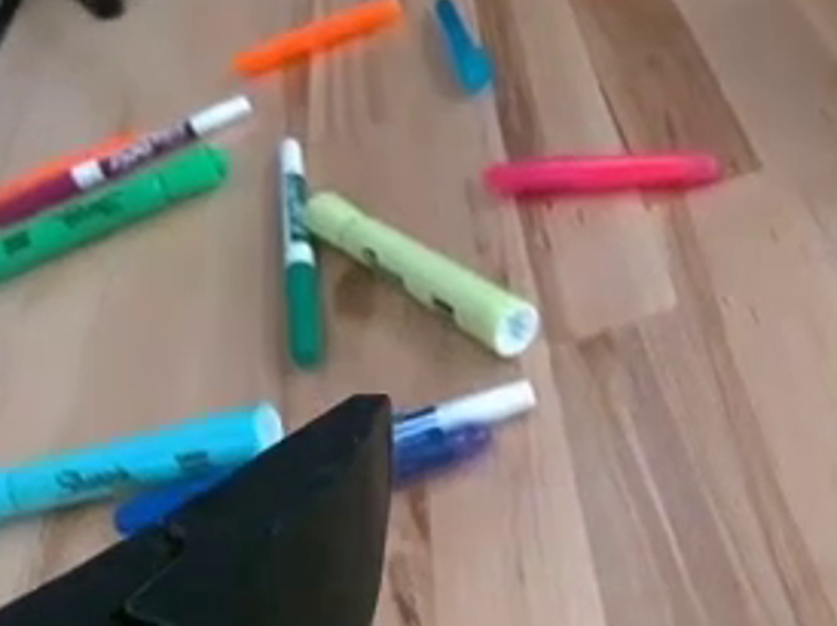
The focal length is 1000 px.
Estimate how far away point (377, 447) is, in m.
0.10
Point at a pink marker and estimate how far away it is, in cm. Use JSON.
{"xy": [643, 169], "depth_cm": 35.4}
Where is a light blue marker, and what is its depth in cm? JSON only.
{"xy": [197, 447], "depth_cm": 31.4}
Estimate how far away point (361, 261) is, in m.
0.38
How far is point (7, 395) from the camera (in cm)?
38.6
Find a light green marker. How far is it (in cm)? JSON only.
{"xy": [496, 316], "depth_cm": 31.4}
